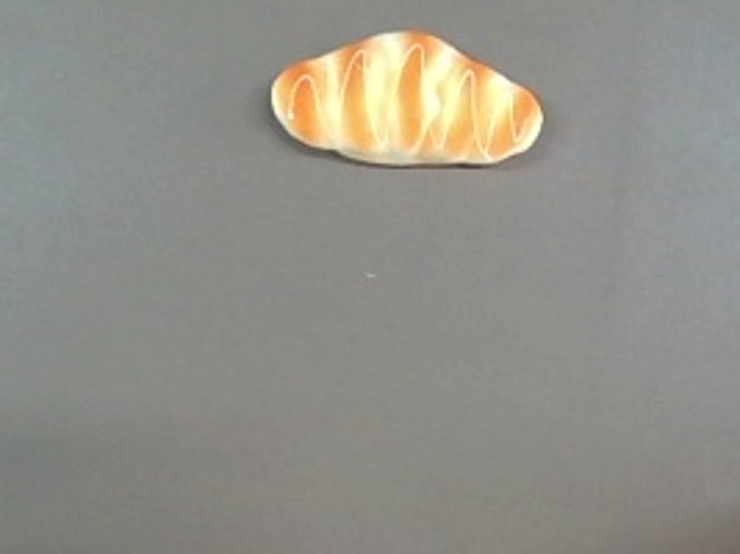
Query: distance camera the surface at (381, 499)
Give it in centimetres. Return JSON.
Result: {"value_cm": 57.9}
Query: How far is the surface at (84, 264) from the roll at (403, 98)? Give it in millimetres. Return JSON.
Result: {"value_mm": 191}
